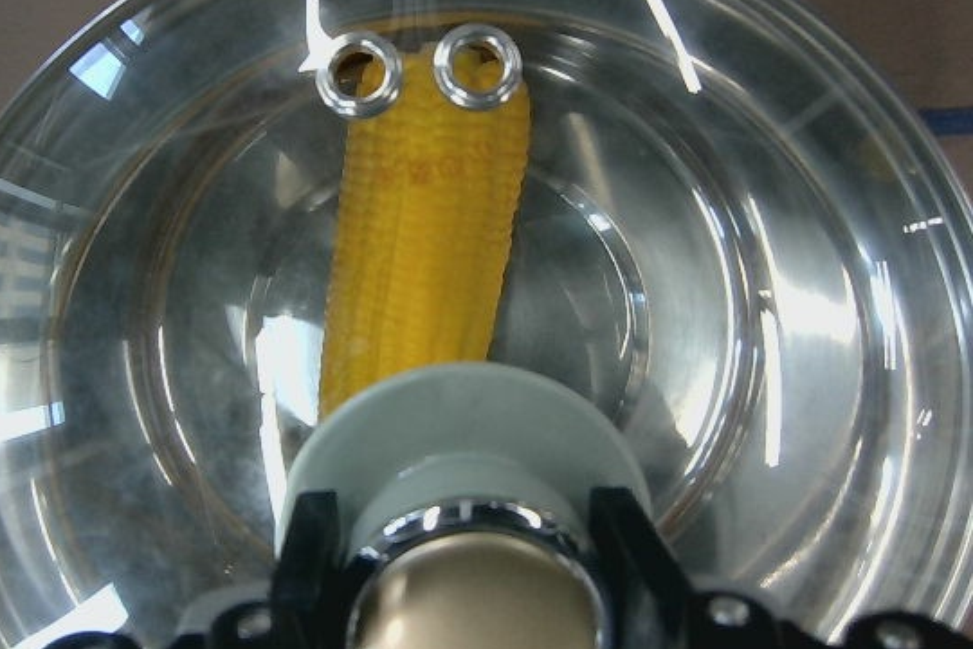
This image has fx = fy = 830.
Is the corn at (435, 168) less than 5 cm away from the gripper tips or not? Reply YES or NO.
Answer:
NO
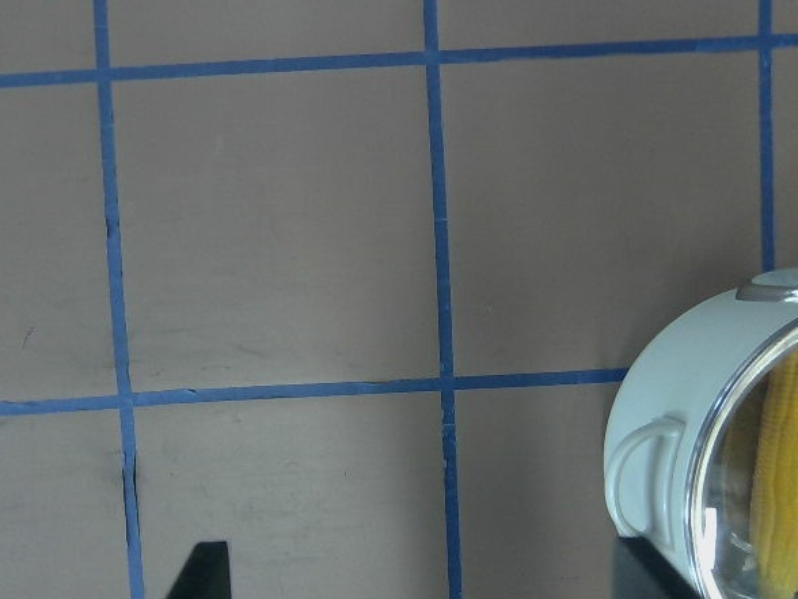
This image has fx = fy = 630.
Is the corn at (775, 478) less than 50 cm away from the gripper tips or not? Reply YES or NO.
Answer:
YES
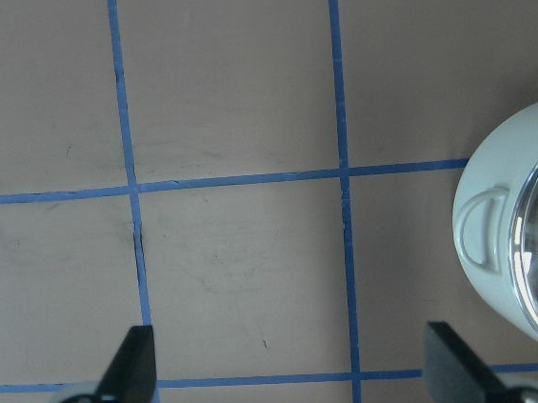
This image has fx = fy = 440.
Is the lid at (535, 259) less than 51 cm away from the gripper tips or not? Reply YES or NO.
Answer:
YES
